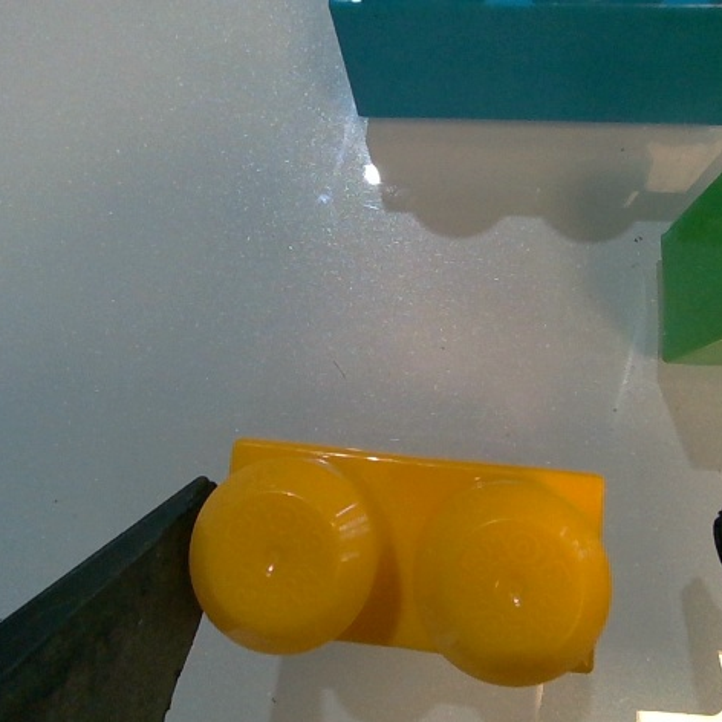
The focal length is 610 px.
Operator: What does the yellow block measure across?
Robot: 2.7 cm.
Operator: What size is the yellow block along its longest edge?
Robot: 5.4 cm.
